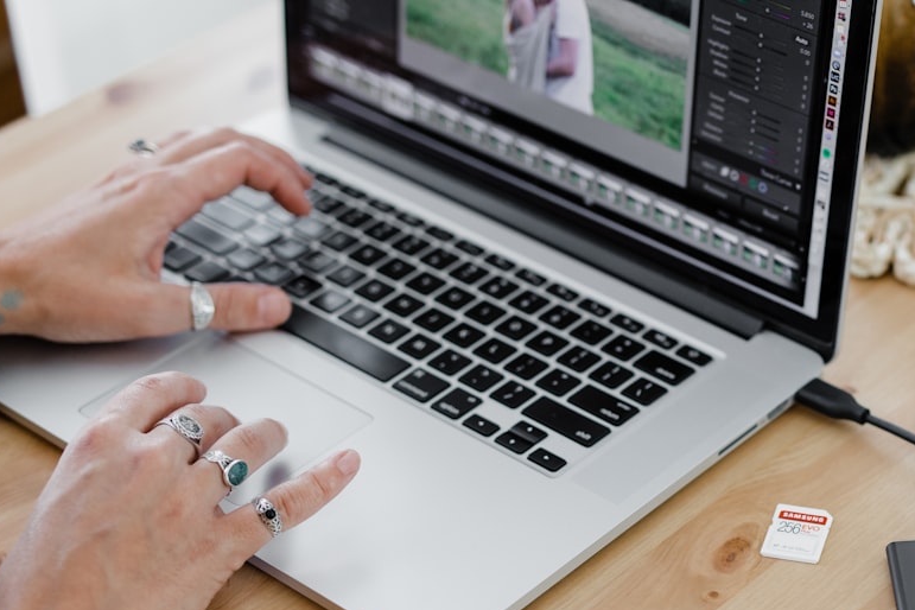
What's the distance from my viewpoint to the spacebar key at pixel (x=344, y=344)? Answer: 986 mm
